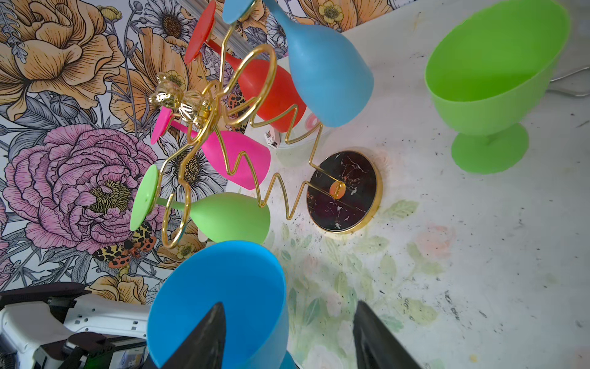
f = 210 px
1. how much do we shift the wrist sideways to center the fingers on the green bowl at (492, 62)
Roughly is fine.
Something like 20 cm right.
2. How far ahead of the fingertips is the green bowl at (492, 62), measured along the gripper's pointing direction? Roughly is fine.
I'd say 17 cm.
